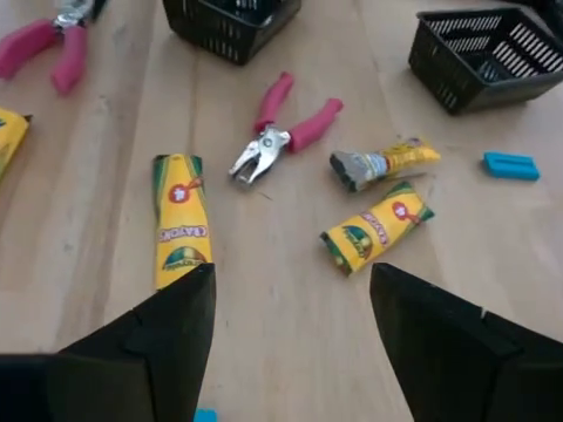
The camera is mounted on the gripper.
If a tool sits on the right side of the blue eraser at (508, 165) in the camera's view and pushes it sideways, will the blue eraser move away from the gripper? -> no
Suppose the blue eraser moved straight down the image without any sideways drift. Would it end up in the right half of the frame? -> yes
